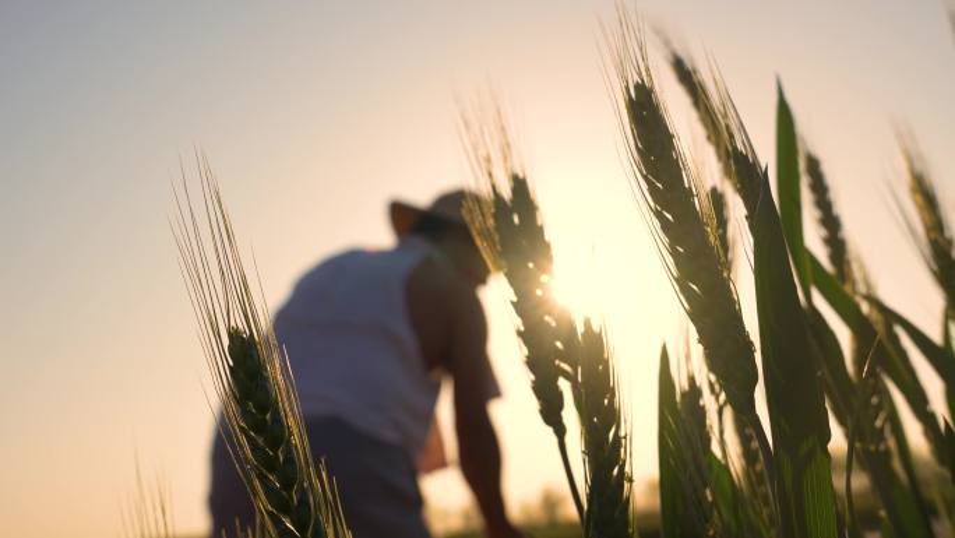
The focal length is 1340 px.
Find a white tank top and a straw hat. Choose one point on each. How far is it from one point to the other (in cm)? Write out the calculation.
White tank top: at (362, 345), depth ≈ 357.8 cm
Straw hat: at (437, 210), depth ≈ 413.6 cm
Gap in the image plane ≈ 42.7 cm
Depth gap = 413.6 - 357.8 = 55.8 cm
Total distance = √(gap in the image plane² + depth gap²) = √(42.7² + 55.8²) = 70.3 cm
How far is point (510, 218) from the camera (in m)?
2.449
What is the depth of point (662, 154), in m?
2.183
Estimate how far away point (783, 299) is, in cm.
209.6
